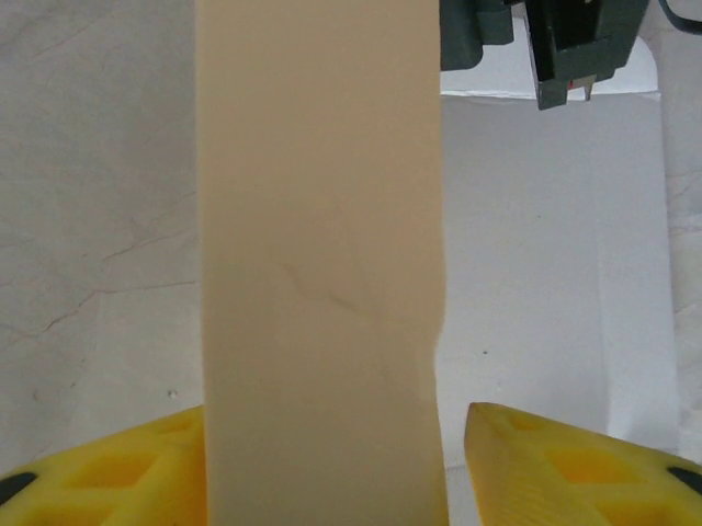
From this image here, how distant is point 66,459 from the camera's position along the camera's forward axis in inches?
2.65

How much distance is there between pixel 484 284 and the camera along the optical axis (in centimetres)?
22.9

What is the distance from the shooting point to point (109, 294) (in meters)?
0.202

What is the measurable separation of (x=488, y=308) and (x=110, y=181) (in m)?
0.200

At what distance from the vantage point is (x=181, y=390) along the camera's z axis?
20.8 centimetres

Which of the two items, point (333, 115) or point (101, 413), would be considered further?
point (101, 413)

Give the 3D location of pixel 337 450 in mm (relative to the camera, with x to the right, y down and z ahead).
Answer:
(-1, 28, 64)

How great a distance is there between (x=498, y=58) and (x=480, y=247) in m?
0.101

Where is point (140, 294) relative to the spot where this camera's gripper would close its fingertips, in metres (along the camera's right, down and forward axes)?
(-0.098, -0.021, 0.112)

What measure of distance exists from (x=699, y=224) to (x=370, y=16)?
0.275 metres

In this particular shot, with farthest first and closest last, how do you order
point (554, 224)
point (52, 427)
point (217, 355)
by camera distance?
1. point (554, 224)
2. point (52, 427)
3. point (217, 355)

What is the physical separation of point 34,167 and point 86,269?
5.2 cm

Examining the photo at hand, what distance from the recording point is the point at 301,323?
0.064 metres

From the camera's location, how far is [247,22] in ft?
0.210

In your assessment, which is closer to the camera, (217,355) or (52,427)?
(217,355)

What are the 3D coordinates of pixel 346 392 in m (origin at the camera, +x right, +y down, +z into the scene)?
(0.000, 0.019, 0.064)

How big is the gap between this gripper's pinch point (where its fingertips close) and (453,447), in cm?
15.9

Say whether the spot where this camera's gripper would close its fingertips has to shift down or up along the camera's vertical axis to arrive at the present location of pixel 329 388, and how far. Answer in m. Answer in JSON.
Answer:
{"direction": "up", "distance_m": 0.017}

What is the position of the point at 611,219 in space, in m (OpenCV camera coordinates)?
(0.150, -0.025, 0.240)

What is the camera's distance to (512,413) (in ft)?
0.273

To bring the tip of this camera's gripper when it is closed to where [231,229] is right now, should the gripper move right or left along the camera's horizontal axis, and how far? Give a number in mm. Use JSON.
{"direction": "left", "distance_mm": 17}

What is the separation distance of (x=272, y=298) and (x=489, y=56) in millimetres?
218

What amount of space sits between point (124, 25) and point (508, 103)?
19.5 cm

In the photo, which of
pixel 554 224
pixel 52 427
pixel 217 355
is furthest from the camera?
pixel 554 224

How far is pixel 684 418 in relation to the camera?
0.249 m

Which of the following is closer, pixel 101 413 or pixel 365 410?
pixel 365 410

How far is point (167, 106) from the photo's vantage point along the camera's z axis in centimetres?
20.5
